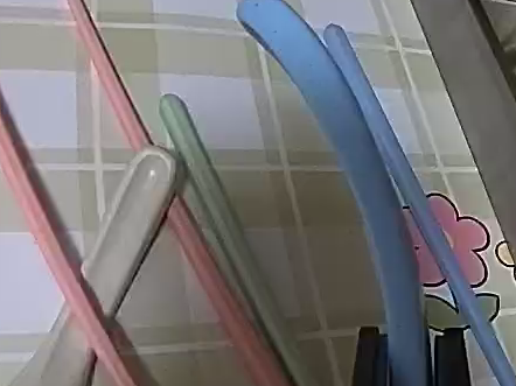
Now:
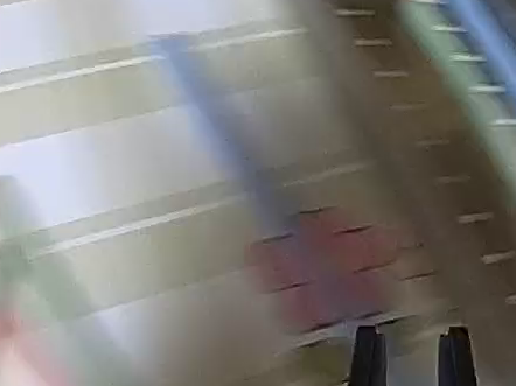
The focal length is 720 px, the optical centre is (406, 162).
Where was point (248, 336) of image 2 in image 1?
[370, 278]
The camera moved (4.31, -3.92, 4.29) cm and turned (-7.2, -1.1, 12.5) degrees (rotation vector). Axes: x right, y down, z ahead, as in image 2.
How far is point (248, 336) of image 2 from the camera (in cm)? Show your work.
In image 1: (370, 278)
Lens distortion: too large to triangulate
Estimated depth ~ 19.6 cm
